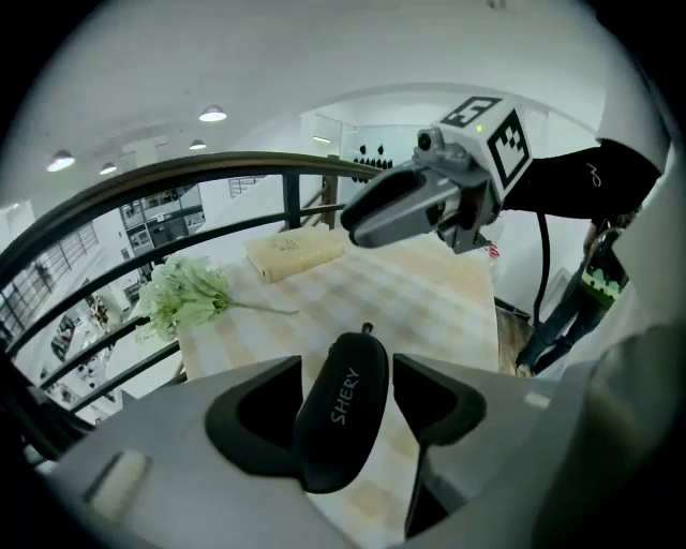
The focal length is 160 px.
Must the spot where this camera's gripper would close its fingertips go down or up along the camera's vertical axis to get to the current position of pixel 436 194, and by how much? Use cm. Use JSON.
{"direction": "up", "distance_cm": 11.9}

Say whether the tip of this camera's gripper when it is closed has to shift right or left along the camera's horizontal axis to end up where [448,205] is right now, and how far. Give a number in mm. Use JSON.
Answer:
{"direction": "right", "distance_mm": 80}

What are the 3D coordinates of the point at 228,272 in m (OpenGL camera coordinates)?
(-0.271, 0.009, -0.334)

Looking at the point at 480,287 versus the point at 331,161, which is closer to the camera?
the point at 480,287

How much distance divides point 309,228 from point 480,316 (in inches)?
19.45

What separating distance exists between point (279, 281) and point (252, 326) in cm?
12.1

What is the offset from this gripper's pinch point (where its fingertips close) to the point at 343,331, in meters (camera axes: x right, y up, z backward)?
(-0.009, -0.031, -0.131)

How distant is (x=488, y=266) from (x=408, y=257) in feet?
1.132

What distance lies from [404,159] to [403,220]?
13.125 feet

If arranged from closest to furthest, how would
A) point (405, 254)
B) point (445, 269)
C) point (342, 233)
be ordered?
point (445, 269) → point (405, 254) → point (342, 233)

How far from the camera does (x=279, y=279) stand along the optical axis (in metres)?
0.326

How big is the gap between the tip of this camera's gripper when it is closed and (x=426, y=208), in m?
0.123

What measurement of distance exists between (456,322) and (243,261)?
1.646 ft

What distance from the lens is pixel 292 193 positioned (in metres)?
0.571

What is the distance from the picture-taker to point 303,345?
21.4cm

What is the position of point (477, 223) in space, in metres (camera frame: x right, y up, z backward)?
(0.120, 0.048, -0.118)

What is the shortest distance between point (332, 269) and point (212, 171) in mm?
438

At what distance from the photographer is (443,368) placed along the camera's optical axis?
0.069 metres

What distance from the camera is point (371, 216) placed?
134 millimetres

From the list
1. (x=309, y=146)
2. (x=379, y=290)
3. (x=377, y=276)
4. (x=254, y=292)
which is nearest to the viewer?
(x=254, y=292)

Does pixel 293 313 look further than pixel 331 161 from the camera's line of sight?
No

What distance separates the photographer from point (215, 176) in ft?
1.132

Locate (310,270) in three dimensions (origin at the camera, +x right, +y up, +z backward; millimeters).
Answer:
(-79, 14, -372)

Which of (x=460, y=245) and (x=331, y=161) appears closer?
(x=460, y=245)

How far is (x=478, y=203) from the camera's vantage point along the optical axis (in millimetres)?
103

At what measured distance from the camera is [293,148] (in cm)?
264.4

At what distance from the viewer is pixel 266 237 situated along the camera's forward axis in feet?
1.292
